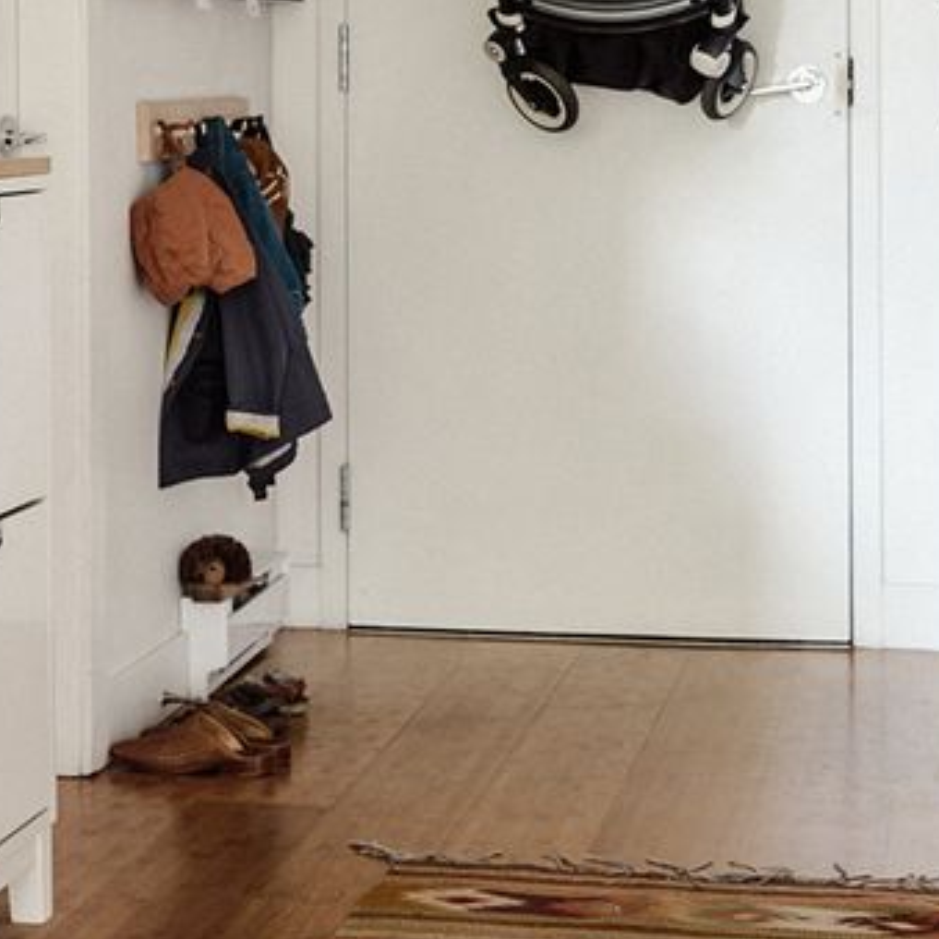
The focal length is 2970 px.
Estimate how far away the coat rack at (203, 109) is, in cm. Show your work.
Opposite edges: (134, 132), (265, 118)
Actual span ~ 21.1 cm
Span in the image = sqrt((265 - 134)**2 + (132 - 118)**2) = 132 px
Depth = focal length * actual span / span in the image = 2970 * 21.1 / 132 = 474.8 cm
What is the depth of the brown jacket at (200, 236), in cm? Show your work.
Opposite edges: (174, 165), (226, 295)
Actual span ~ 21.6 cm
Span in the image = sqrt((226 - 174)**2 + (295 - 165)**2) = 140 px
Depth = focal length * actual span / span in the image = 2970 * 21.6 / 140 = 458.2 cm
